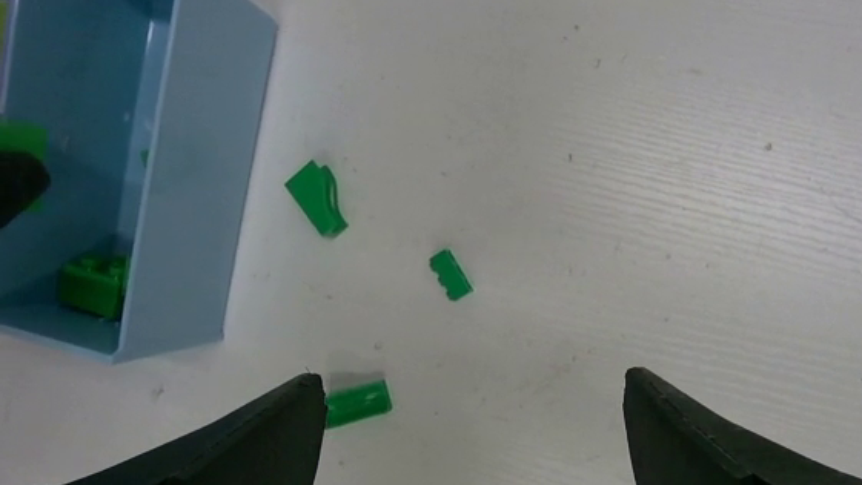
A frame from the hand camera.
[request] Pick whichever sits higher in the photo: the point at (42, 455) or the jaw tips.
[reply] The jaw tips
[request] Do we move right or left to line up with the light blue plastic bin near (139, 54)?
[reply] Left
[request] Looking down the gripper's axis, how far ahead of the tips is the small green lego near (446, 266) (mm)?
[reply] 117 mm
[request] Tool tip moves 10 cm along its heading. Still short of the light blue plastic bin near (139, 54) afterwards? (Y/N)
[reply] Y
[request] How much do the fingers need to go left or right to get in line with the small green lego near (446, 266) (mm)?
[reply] Left by 17 mm
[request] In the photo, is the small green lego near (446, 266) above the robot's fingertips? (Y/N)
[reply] Y
